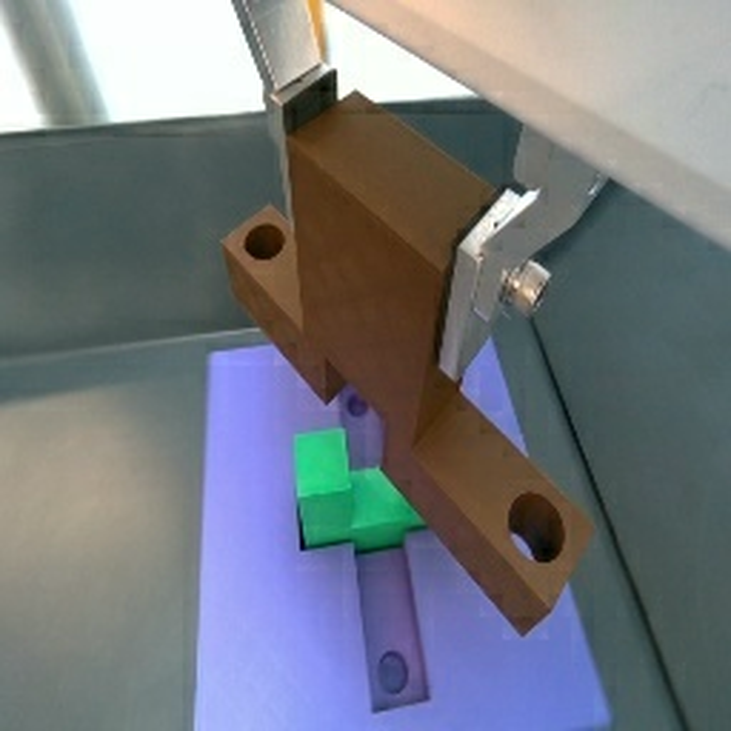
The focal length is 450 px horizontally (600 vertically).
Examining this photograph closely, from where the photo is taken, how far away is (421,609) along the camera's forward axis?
0.272m

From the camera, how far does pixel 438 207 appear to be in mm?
119

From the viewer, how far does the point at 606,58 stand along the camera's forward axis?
6.1 cm

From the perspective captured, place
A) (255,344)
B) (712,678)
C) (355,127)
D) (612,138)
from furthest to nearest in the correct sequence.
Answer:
(255,344)
(712,678)
(355,127)
(612,138)

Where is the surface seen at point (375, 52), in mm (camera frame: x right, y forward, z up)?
(17, 413, 219)

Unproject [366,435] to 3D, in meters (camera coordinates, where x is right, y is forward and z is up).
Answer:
(0.007, 0.351, -0.042)

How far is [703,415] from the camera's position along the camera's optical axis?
0.319m

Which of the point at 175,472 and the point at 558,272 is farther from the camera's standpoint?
the point at 558,272

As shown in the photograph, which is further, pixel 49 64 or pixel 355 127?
pixel 49 64

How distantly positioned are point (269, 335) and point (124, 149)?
0.706ft

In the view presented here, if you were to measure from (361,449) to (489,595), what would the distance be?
0.184 m

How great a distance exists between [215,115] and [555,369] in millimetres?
339

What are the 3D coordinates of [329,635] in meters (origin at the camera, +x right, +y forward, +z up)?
(-0.016, 0.264, -0.121)

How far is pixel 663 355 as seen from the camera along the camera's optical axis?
0.348 m

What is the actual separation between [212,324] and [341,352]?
0.294 meters

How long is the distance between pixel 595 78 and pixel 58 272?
432 millimetres

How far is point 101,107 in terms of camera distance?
39.3 centimetres

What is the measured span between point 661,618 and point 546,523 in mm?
223

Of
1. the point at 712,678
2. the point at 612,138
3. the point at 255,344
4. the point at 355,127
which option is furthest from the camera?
the point at 255,344

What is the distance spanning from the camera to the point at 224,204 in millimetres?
376

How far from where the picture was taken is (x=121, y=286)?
1.298 ft

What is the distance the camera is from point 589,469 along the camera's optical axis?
0.377 m

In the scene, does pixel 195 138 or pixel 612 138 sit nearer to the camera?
pixel 612 138
